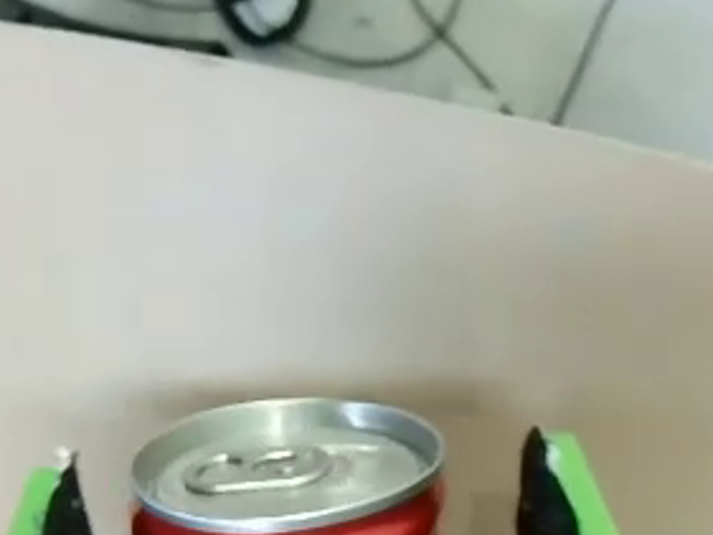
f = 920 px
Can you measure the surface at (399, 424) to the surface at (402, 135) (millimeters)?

50

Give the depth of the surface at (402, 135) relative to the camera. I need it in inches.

6.3

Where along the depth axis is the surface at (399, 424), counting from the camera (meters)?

0.152

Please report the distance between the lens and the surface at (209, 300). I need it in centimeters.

17.0

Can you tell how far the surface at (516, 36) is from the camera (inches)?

34.7

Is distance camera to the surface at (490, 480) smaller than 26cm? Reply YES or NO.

YES

